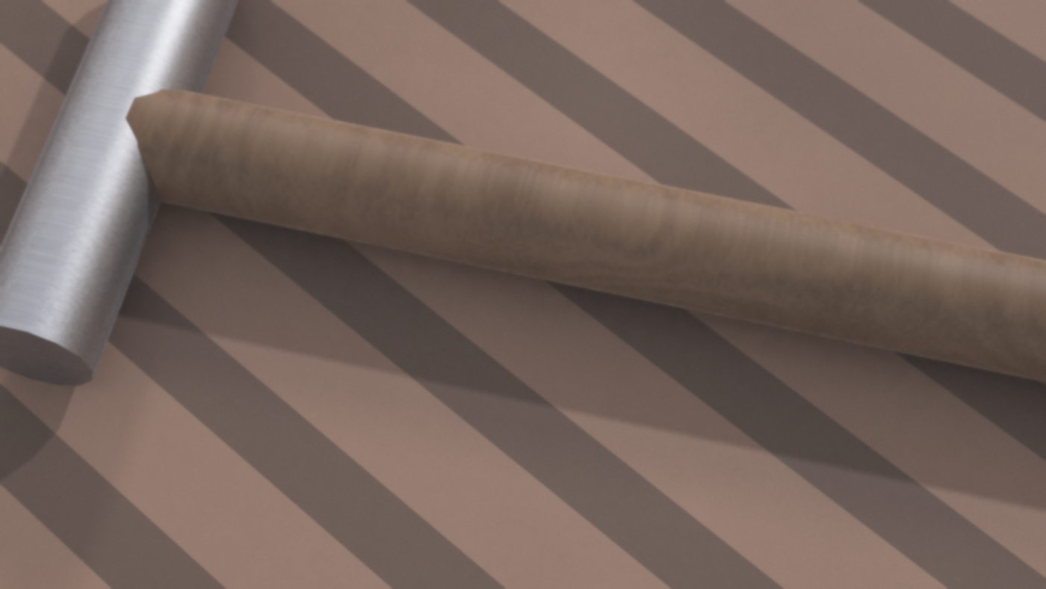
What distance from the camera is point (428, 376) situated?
328mm

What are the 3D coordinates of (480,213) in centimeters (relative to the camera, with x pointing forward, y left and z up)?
(31.9, 0.9, 1.7)

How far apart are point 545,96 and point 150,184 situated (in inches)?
3.70

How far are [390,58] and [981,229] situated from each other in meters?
0.142

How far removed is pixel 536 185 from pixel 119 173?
0.287 feet

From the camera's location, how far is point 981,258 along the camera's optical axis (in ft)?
1.035

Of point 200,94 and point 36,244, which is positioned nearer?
point 36,244

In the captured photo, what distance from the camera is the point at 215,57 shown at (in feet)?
1.164

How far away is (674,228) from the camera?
31.6cm

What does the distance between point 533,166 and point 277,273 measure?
0.062 metres

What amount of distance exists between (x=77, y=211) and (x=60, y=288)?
0.017 m

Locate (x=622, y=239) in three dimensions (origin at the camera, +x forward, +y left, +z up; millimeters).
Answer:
(317, -21, 11)

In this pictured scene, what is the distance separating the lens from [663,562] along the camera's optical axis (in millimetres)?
310

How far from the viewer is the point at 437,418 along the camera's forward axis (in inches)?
12.73

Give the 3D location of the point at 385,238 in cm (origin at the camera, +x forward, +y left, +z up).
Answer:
(32.7, 2.9, 1.2)

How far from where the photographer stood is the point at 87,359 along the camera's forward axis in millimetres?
310

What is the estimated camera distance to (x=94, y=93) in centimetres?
32.8

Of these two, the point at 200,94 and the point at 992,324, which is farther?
the point at 200,94

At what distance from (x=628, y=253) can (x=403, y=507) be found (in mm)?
70

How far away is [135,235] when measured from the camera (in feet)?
1.063
